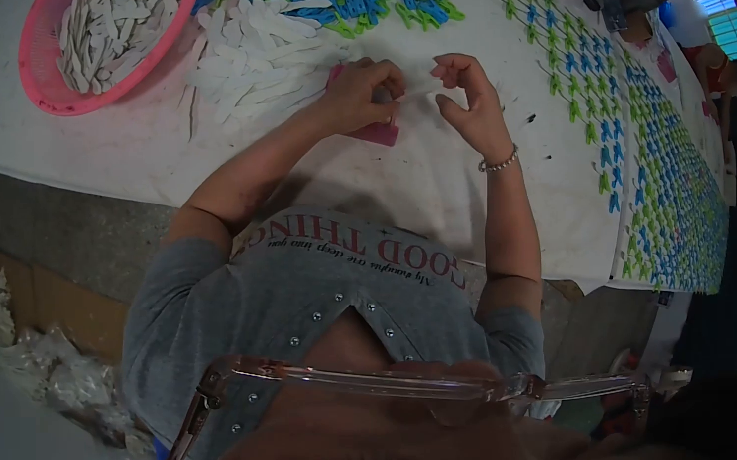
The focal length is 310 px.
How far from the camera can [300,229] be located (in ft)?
0.901

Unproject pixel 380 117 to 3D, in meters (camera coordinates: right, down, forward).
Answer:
(0.018, -0.139, 0.359)

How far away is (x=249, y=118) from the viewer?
386 mm

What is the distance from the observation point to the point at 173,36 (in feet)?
0.895

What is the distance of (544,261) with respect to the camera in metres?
0.542

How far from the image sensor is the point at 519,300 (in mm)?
339

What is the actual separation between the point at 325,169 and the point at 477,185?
249 mm

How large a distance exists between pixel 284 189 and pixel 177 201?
169mm

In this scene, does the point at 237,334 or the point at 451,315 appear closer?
the point at 237,334

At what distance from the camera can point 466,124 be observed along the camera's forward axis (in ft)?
1.031

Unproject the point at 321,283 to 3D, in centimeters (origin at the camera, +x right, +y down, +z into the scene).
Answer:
(-3.7, 4.3, 24.0)

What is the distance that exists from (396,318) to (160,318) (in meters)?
0.182

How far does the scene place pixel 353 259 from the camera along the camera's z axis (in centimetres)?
26.9

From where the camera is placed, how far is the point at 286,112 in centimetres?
39.8

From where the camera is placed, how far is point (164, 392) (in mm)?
147

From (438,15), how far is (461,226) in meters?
0.365

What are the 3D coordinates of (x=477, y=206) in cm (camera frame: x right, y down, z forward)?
(18.3, -3.8, 48.5)

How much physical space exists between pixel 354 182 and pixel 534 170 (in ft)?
1.135

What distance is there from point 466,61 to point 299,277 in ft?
0.928
